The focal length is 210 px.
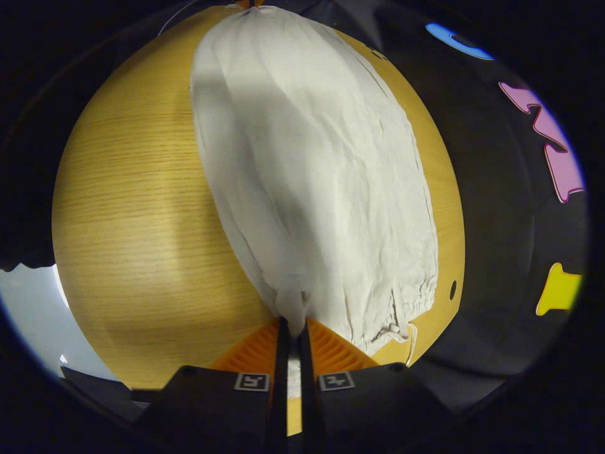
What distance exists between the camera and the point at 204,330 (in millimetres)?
98

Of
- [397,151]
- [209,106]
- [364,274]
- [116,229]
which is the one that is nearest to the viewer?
[116,229]

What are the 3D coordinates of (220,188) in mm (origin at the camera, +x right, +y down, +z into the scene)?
(-49, -27, 112)

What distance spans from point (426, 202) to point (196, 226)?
1.009ft

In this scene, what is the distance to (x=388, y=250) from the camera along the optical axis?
0.635 feet

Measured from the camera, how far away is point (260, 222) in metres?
0.121

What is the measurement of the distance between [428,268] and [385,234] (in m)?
0.134

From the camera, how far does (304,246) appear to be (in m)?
0.139

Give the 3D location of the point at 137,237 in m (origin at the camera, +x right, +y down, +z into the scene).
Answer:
(-0.091, 0.006, 0.084)

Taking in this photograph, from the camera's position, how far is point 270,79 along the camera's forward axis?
13.3cm

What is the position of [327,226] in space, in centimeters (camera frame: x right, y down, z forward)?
(1.9, -0.1, 14.9)

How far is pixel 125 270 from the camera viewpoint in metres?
0.078

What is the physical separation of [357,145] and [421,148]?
246 millimetres

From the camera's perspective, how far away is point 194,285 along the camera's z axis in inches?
3.94

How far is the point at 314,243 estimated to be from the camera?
0.143 metres

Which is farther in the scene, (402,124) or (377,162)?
(402,124)

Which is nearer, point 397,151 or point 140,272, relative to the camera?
point 140,272

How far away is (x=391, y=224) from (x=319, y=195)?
0.102m

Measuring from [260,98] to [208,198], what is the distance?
0.102 metres

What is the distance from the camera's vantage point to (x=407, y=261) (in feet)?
0.715

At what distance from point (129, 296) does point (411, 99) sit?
27.20 inches

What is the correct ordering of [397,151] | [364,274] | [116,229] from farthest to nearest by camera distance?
[397,151]
[364,274]
[116,229]

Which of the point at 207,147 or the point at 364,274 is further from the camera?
the point at 364,274
